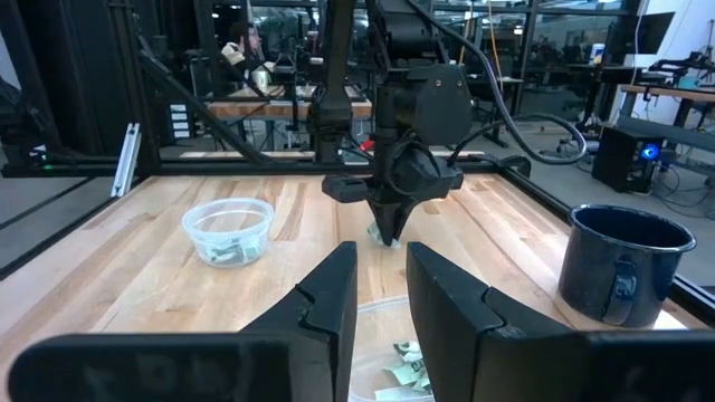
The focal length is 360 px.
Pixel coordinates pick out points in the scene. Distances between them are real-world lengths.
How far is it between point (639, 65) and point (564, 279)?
13.675 feet

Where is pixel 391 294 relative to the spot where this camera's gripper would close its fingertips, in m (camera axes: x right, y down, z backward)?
(0.028, 0.081, -0.278)

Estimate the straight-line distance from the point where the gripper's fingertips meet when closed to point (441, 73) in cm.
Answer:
27.3

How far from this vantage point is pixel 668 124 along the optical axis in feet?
10.812

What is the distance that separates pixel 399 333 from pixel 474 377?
0.934 feet

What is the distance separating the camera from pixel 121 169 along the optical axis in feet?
2.145

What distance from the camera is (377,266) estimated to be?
0.437 meters

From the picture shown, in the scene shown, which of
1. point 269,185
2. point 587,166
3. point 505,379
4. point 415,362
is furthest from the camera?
point 587,166

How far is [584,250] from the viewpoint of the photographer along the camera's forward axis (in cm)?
34.8

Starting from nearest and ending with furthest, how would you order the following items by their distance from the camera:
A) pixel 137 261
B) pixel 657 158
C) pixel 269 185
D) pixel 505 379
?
pixel 505 379
pixel 137 261
pixel 269 185
pixel 657 158

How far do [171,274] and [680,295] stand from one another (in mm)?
556

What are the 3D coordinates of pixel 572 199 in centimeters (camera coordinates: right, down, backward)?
(167.1, -0.7, -278.5)

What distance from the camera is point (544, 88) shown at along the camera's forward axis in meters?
4.231

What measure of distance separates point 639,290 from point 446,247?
20.8 centimetres

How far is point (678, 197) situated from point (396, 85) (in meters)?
3.587

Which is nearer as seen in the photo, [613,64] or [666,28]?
[666,28]

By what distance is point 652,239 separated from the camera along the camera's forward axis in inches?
14.22

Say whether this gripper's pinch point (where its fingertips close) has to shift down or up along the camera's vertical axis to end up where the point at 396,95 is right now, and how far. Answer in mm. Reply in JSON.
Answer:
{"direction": "up", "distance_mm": 125}

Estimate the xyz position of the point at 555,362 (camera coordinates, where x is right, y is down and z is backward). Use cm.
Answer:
(2.4, 2.0, -4.4)

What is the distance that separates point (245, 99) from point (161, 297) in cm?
152.8

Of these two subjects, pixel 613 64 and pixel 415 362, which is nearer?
pixel 415 362

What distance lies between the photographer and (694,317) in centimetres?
36.2

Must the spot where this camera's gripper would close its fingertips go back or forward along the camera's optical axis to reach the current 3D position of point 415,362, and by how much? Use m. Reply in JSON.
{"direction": "forward", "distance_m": 0.189}

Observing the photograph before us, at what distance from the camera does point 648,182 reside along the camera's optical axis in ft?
9.740

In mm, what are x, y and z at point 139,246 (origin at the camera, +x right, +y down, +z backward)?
(-283, 60, -473)

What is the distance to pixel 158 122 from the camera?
2.509 ft

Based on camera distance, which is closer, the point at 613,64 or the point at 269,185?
the point at 269,185
